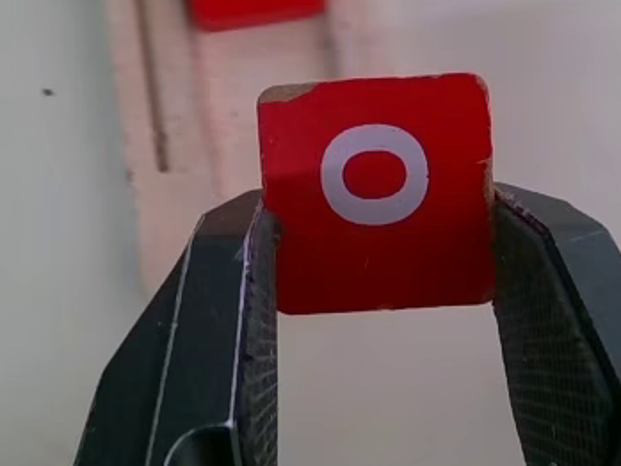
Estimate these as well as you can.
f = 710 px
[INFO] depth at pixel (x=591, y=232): 0.077 m
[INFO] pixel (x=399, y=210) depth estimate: 0.097 m
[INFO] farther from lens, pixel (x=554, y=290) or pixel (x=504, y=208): pixel (x=504, y=208)
